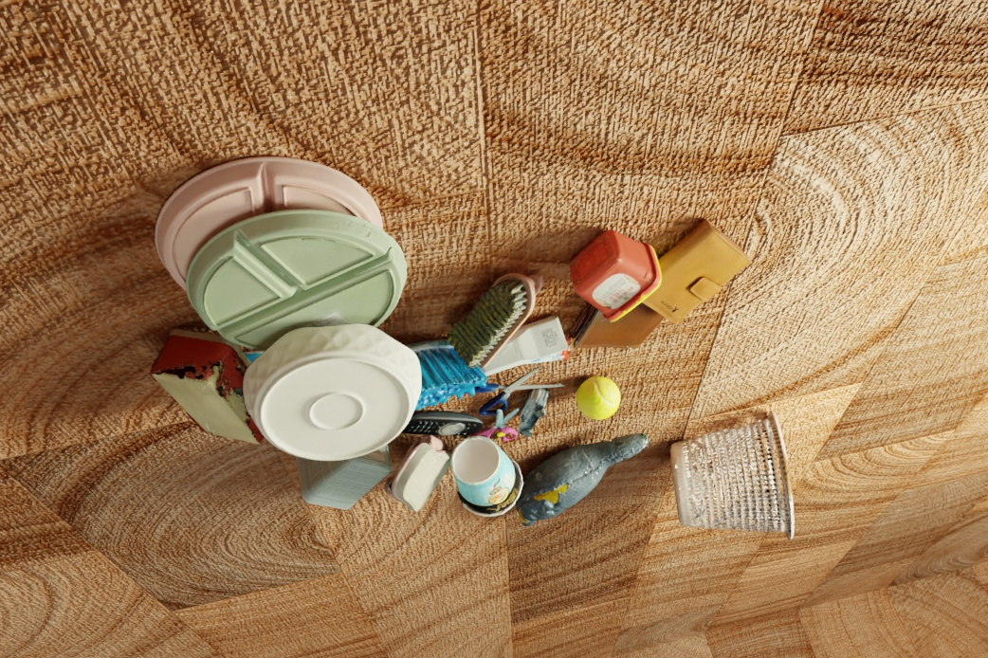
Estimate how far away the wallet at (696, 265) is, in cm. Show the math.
Edge pixels: (650, 308), (728, 238)
Physical size: about 13.3 cm
Apparent size = sqrt((728 - 650)^2 + (308 - 238)^2) = 105 px
Focal length: about 870 px
Depth = focal length * physical size / apparent size = 870 * 13.3 / 105 = 110.2 cm
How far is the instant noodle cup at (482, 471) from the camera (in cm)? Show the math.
Edge pixels: (485, 437), (485, 516)
Physical size: about 12.4 cm
Apparent size = 516 - 437 = 79 px
Depth = focal length * physical size / apparent size = 870 * 12.4 / 79 = 136.6 cm
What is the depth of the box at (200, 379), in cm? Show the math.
Edge pixels: (152, 365), (262, 437)
Physical size: about 15.6 cm
Apparent size = sqrt((262 - 152)^2 + (437 - 365)^2) = 131 px
Depth = focal length * physical size / apparent size = 870 * 15.6 / 131 = 103.6 cm
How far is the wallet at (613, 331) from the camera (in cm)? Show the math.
Edge pixels: (580, 333), (660, 322)
Physical size: about 11.0 cm
Apparent size = sqrt((660 - 580)^2 + (333 - 322)^2) = 81 px
Depth = focal length * physical size / apparent size = 870 * 11.0 / 81 = 118.1 cm
